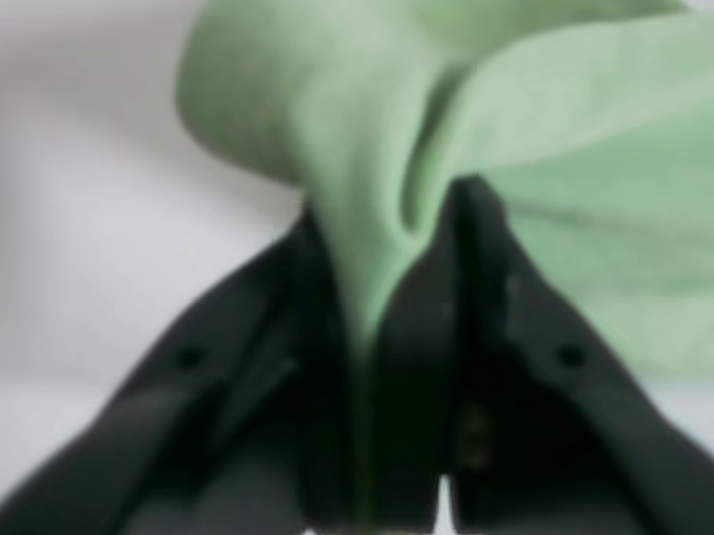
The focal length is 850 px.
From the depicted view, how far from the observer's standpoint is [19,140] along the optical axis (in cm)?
26.5

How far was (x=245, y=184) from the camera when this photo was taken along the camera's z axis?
0.874ft

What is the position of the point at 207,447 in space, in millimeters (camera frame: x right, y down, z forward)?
(-14, 17, 80)

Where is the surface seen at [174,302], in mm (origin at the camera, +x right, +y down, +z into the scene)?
(-53, 10, 253)

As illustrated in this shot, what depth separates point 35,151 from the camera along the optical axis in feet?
0.867

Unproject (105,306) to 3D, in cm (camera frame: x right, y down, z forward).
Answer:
(-7.3, 1.1, 25.1)

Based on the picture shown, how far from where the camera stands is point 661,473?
7.0 cm

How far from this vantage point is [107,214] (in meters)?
0.260

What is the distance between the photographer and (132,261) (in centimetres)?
25.6

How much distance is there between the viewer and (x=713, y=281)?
0.232 m

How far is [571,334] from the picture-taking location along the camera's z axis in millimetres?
90

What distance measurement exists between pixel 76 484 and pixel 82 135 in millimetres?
214

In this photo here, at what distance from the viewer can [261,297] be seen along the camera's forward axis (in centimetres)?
9.9
